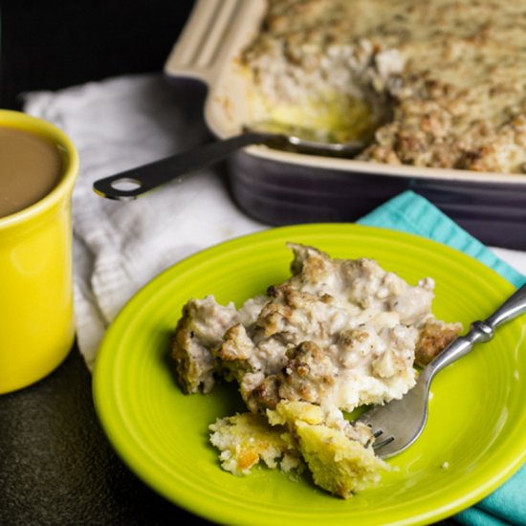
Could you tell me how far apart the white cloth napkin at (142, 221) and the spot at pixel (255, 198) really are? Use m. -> 0.074
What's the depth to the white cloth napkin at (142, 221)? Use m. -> 0.956
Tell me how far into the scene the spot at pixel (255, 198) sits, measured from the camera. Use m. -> 0.947
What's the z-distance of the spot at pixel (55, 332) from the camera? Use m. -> 0.822
